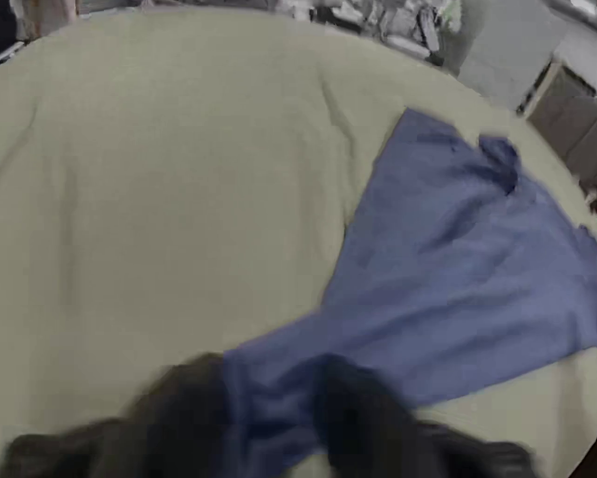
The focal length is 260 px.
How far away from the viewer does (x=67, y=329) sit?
0.09 meters

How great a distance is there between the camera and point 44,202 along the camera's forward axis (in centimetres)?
12.2

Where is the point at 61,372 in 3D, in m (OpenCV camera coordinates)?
(-0.108, 0.062, 0.078)

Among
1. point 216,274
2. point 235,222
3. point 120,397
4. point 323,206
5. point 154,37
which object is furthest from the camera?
point 154,37

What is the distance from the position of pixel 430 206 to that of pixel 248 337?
0.18m

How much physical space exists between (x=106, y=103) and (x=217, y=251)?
0.693ft

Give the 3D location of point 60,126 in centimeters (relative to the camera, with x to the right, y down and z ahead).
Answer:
(-21.8, -11.0, 16.5)

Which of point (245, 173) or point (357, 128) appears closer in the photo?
point (245, 173)

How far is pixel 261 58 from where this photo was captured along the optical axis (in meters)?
0.32

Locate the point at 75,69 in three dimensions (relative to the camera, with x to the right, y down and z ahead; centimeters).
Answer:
(-30.8, -24.9, 23.5)

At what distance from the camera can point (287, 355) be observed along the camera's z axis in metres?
0.12

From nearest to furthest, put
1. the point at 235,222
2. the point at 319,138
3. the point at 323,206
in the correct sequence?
the point at 235,222
the point at 323,206
the point at 319,138

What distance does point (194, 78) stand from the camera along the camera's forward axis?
25.0 cm

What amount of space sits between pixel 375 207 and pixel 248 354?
0.438 feet

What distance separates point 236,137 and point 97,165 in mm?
109

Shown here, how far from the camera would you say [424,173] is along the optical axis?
232 millimetres

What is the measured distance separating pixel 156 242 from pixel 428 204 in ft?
0.66

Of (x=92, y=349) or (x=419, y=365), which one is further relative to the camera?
(x=419, y=365)

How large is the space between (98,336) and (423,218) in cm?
22.4

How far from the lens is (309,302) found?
0.14 m

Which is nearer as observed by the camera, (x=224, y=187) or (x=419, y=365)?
(x=419, y=365)

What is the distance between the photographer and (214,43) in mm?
340

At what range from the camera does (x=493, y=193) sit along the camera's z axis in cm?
24.7
